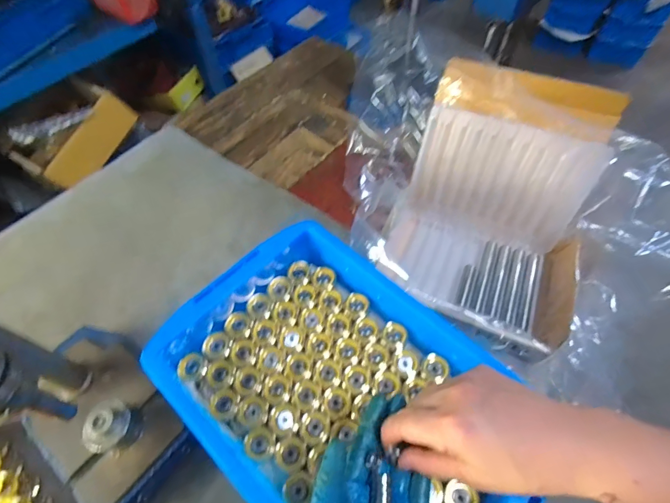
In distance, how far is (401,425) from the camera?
26.1cm

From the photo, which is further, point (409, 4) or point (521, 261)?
point (409, 4)

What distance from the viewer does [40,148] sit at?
106.1 centimetres

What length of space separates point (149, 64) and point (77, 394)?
125.4cm

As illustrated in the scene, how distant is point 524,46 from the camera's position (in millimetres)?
2010

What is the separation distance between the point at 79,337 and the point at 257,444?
25.6 cm

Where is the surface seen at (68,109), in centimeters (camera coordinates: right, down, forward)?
(-80.6, -43.0, 112.1)

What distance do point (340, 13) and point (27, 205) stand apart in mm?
1599

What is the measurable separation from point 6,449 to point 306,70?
0.818 meters

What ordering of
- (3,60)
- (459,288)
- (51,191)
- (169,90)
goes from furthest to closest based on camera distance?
(169,90)
(51,191)
(3,60)
(459,288)

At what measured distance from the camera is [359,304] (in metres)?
0.446

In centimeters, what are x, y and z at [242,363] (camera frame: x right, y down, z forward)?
(-10.2, 12.4, 41.0)

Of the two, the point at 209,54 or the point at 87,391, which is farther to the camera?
the point at 209,54

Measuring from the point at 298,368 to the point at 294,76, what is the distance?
0.665m

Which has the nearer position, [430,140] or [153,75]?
[430,140]

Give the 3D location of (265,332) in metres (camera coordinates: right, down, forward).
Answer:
(-0.081, 0.094, 0.431)

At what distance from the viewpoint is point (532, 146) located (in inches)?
17.98

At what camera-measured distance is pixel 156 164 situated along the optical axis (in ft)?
2.109

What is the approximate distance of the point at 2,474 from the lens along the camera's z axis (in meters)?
0.371

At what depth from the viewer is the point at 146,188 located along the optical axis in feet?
2.014

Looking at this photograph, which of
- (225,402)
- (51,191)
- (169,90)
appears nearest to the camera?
(225,402)

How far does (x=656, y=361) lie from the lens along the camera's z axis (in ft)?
3.650

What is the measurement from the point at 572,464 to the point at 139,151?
0.780 meters
